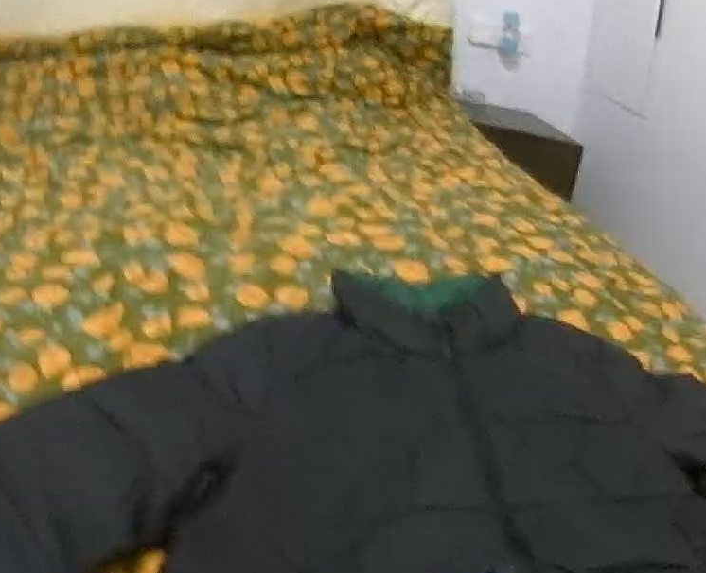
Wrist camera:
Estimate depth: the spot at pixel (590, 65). I'd say 81.1 in.
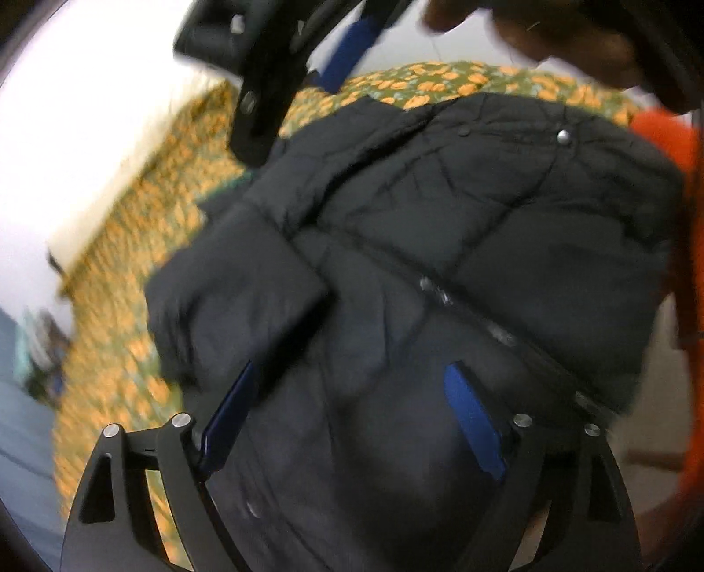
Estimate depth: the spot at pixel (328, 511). I'd say 4.8 in.
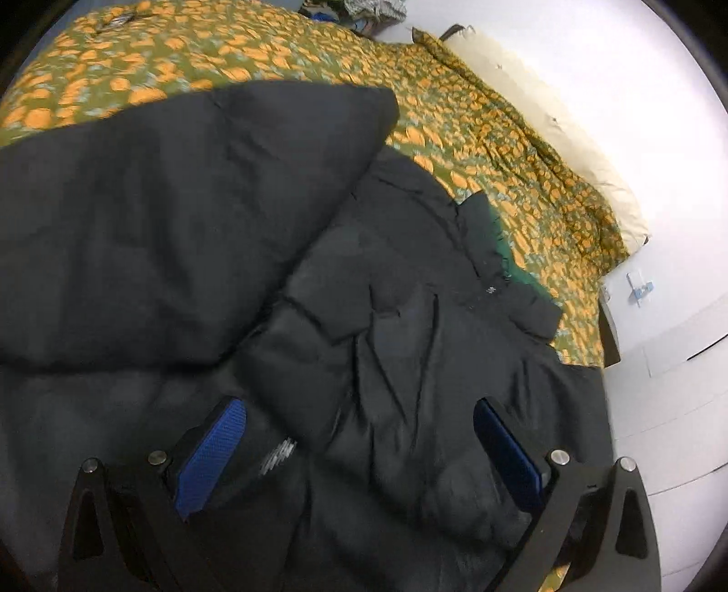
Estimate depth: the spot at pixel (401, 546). I'd say 4.0 in.
